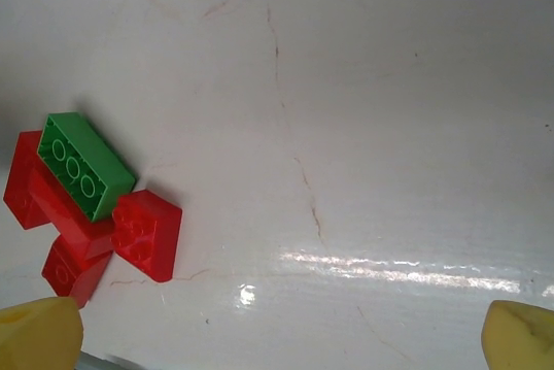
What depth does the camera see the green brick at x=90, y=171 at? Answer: 23.2 centimeters
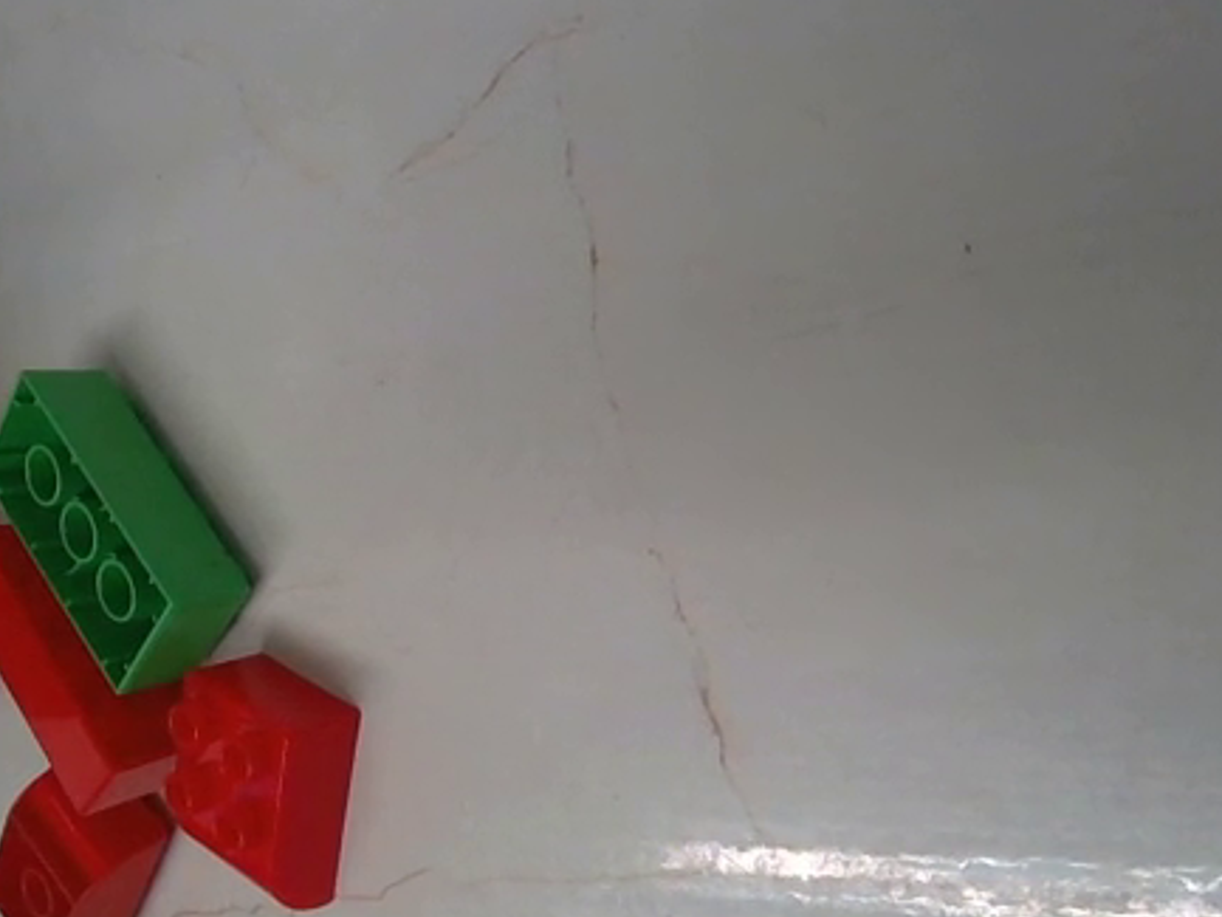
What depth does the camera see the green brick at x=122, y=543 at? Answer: 22.9 centimeters
